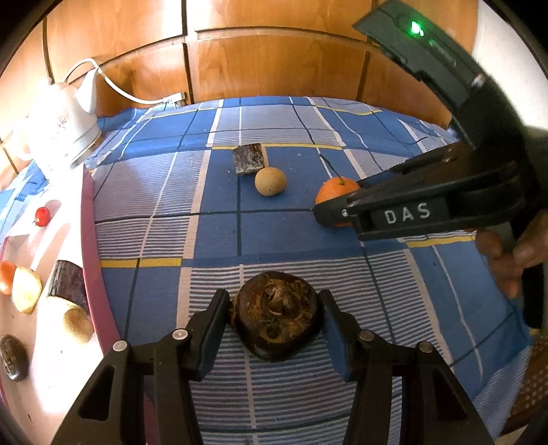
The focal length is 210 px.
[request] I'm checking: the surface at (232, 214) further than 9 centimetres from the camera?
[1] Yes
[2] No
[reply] [1] Yes
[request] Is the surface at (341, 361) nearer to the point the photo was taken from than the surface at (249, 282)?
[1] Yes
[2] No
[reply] [1] Yes
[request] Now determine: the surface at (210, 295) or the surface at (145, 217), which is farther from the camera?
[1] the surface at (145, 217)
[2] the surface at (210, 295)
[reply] [1] the surface at (145, 217)
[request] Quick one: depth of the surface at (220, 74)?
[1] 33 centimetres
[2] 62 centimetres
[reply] [1] 33 centimetres
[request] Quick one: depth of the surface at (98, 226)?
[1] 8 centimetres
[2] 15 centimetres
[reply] [2] 15 centimetres
